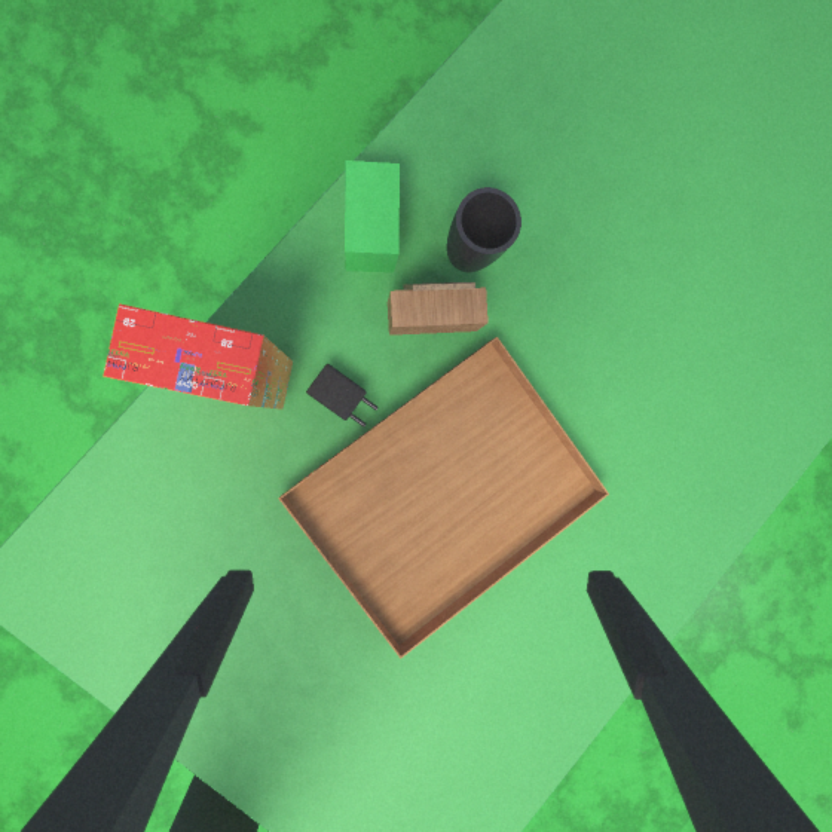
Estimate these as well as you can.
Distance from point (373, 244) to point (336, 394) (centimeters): 13
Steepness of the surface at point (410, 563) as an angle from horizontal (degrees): 0
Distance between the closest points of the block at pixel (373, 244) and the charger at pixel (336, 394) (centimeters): 9
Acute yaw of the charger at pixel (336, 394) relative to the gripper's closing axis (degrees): 36
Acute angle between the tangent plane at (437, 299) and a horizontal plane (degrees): 0
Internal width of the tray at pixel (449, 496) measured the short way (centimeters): 18
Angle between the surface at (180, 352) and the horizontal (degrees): 0
